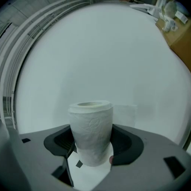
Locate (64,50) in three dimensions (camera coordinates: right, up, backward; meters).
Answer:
(-0.195, 0.294, -0.275)

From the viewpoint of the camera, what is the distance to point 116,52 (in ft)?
0.783

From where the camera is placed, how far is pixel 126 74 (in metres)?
0.225

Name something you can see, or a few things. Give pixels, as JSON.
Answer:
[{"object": "new roll", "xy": [91, 130]}]

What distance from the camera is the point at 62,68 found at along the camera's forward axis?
266 mm

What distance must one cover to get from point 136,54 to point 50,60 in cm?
54.0

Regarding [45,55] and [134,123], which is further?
[45,55]

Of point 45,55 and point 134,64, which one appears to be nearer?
point 134,64

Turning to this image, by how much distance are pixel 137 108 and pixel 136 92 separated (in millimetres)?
67

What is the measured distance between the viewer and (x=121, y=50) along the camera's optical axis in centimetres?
23.7

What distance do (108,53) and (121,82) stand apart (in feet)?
0.533

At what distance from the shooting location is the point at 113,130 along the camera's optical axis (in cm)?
8.6

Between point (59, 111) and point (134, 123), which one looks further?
point (59, 111)

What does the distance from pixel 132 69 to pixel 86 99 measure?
25.0 centimetres

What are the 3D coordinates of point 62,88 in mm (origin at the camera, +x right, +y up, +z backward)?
(-165, 37, -256)

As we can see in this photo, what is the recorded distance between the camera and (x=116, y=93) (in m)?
0.225

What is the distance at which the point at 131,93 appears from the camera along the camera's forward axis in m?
0.218

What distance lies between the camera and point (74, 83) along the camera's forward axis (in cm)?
25.1
